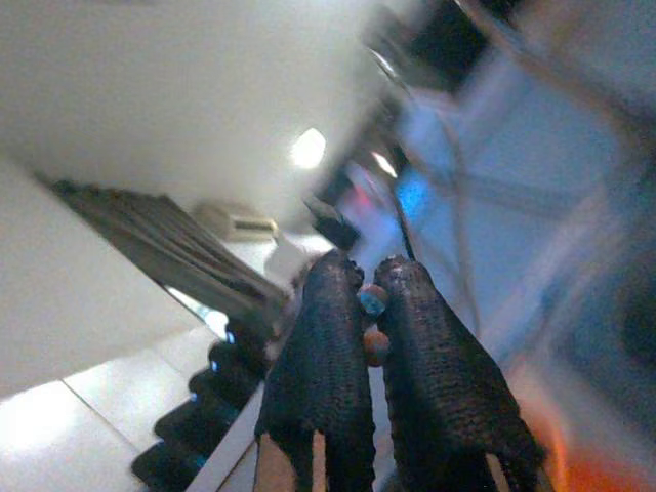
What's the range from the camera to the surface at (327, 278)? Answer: Close to 8.0cm.
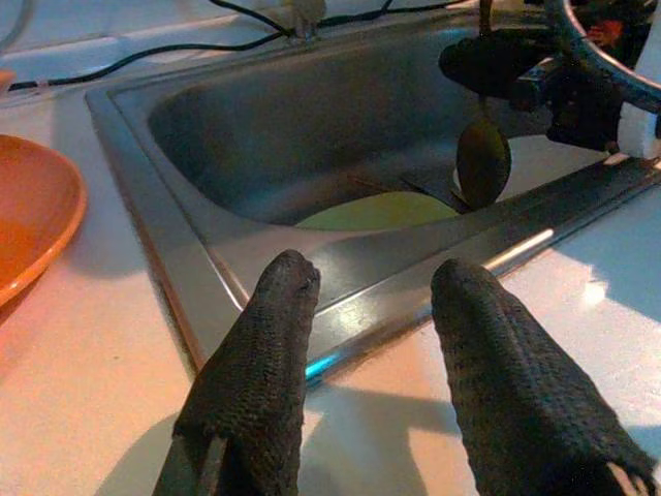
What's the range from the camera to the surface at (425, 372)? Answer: Close to 12.2cm.
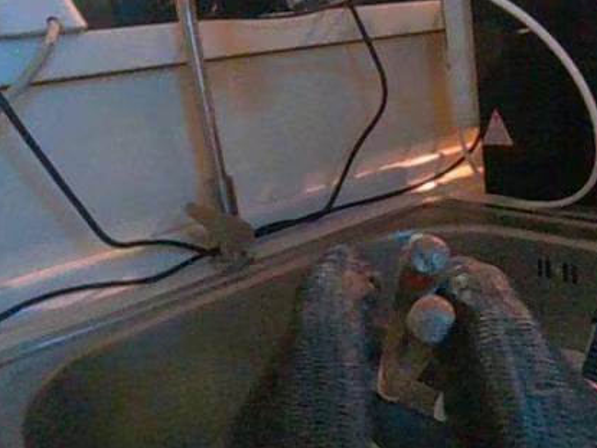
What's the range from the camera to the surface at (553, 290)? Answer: Close to 53.7cm.
